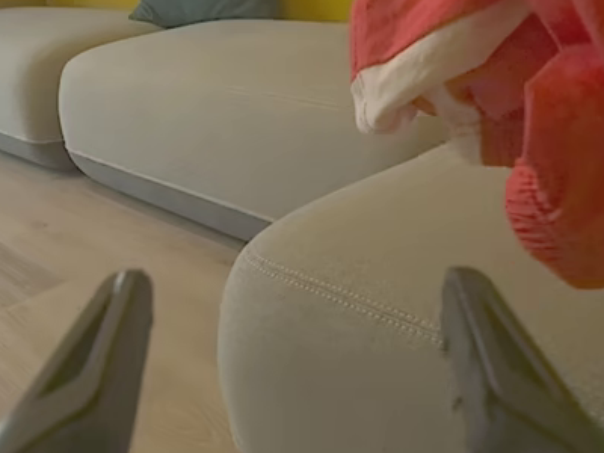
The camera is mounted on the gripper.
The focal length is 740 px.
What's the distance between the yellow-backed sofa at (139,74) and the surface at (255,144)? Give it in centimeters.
37.9
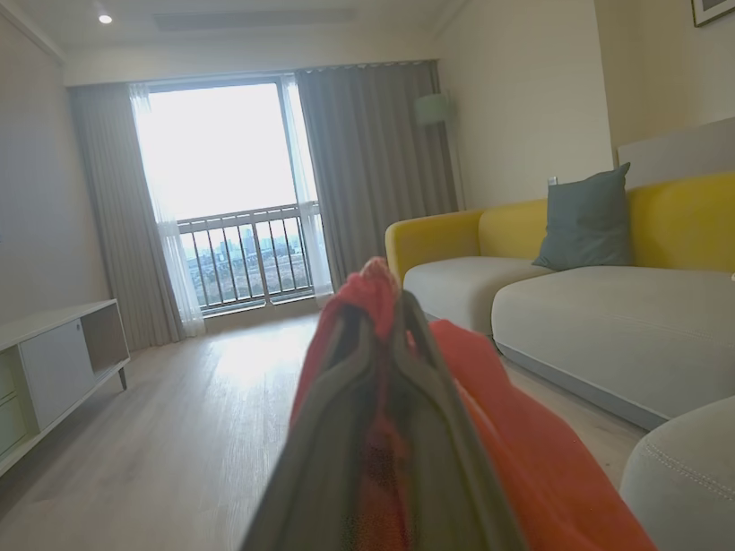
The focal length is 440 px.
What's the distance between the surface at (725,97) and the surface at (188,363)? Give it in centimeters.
308.4
